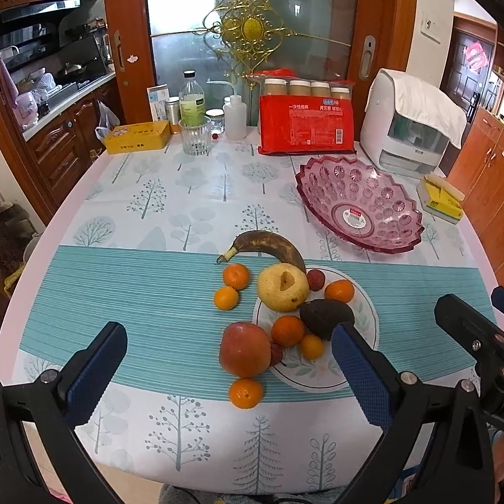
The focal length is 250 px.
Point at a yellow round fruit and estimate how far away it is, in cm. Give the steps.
Pixel: (282, 286)
Endpoints: (257, 287), (309, 287)
Size in the image = 309 - 257 = 52 px
Actual size ~ 7.1 cm
Depth = focal length * actual size / size in the image = 250 * 7.1 / 52 = 34.1 cm
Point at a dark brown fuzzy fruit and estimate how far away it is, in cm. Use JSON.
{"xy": [320, 315], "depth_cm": 29.5}
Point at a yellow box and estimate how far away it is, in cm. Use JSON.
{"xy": [144, 136], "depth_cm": 60.3}
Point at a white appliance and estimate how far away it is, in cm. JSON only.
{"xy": [411, 121], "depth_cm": 44.1}
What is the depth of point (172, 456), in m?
0.229
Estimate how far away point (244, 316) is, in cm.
35.0
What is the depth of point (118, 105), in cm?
174.1
